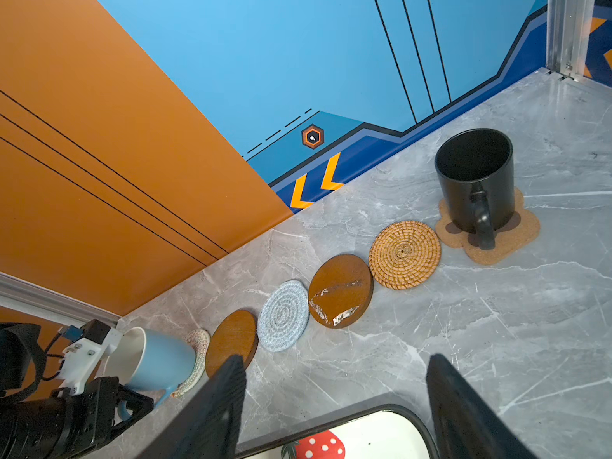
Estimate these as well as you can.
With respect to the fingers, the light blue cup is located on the left.
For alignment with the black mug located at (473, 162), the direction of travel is right.
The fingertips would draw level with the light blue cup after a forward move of 8.1 inches.
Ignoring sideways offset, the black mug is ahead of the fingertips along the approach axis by 10.7 inches.
